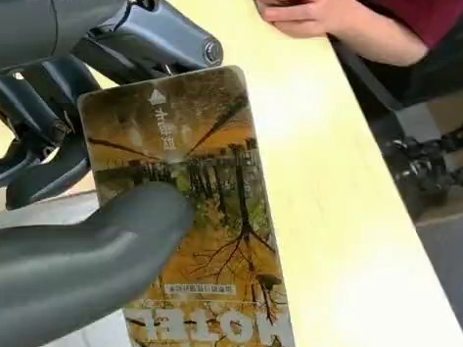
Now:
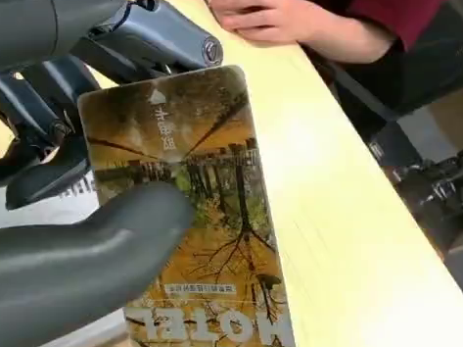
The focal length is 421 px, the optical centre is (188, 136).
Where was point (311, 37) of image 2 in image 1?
[343, 32]
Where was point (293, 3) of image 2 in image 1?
out of view
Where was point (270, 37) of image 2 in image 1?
[306, 31]
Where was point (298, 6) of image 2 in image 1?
[336, 0]
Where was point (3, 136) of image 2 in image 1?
hidden
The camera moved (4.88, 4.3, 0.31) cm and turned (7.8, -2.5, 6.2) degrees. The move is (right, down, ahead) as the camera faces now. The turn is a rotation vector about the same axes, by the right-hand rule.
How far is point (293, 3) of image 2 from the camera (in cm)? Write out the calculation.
In image 1: out of view, so can't triangulate
Depth ~ 49.1 cm
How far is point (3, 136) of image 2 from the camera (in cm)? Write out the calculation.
In image 1: hidden, so can't triangulate
Depth ~ 22.6 cm
